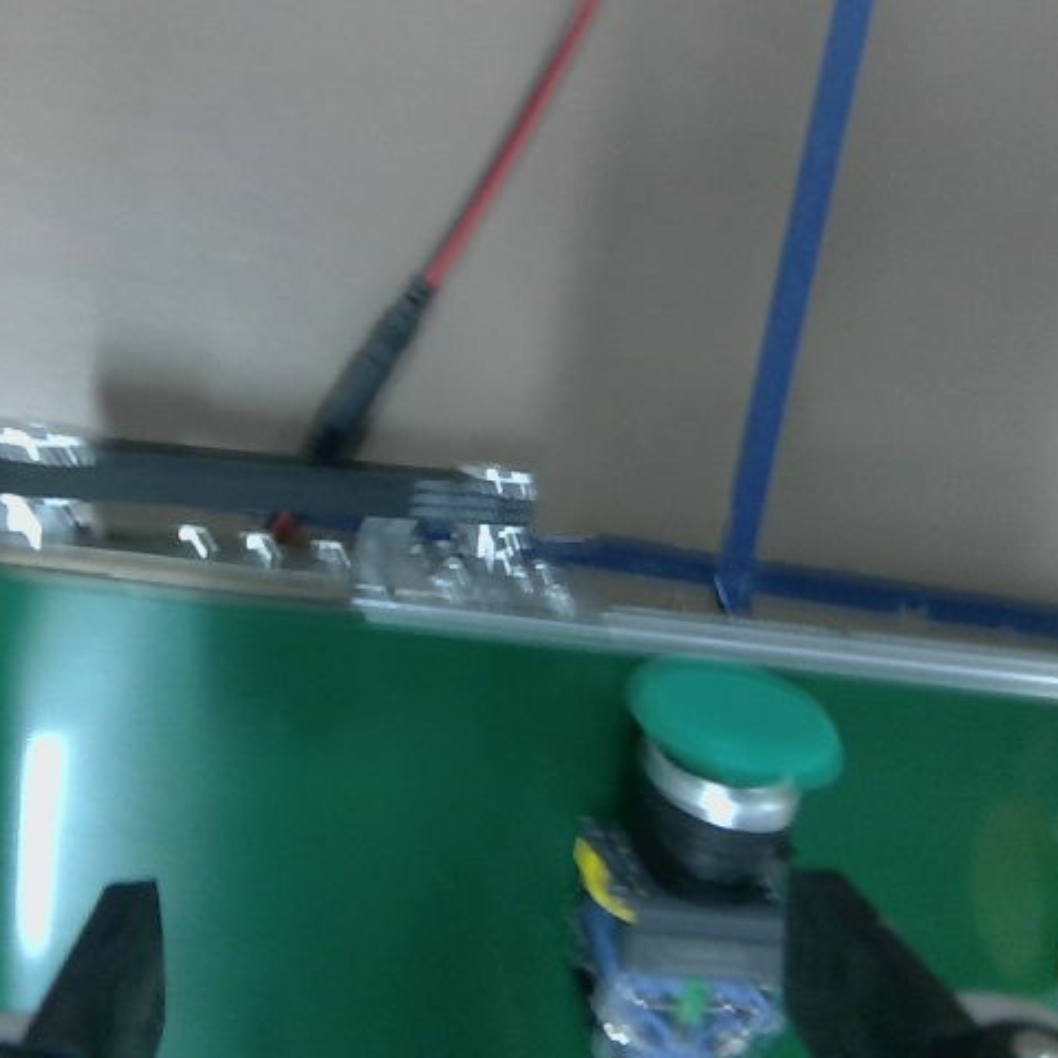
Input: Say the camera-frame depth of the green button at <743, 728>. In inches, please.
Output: 8.5in
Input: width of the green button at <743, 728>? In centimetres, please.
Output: 2.5cm
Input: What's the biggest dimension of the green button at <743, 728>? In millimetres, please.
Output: 45mm
